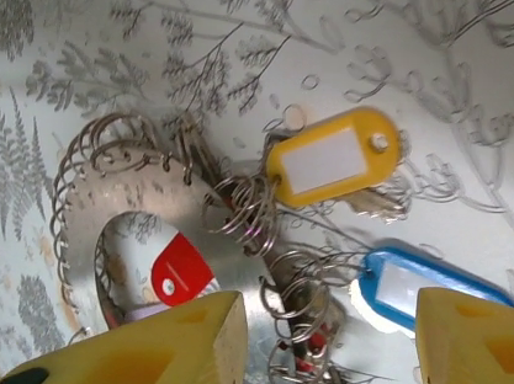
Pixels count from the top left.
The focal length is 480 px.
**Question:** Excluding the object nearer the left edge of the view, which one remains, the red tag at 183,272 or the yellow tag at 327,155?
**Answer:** the yellow tag

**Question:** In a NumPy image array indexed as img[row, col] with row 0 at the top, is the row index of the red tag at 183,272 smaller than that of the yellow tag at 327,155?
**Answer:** no

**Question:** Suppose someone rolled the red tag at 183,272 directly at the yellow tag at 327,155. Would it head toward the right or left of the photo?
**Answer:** right

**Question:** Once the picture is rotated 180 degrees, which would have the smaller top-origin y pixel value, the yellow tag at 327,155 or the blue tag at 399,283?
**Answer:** the blue tag

